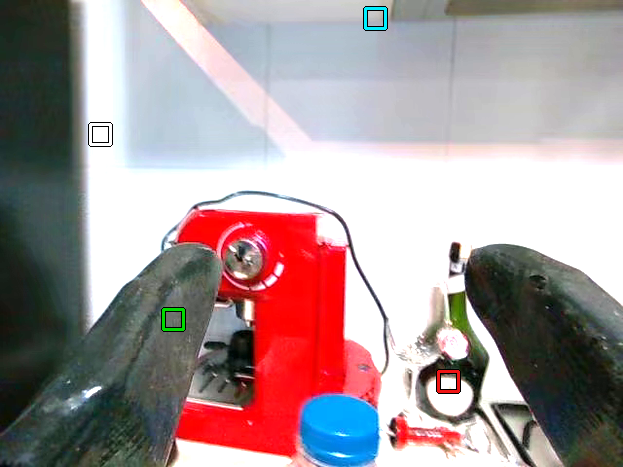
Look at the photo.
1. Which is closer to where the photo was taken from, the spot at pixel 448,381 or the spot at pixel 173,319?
The spot at pixel 173,319 is nearer.
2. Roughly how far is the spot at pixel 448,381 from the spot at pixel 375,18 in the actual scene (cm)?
Close to 52.6 centimetres.
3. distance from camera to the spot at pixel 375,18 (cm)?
Roughly 59.0 centimetres from the viewpoint.
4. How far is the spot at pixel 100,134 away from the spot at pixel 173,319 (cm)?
Approximately 70.6 centimetres.
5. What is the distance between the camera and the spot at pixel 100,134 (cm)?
Close to 66.6 centimetres.
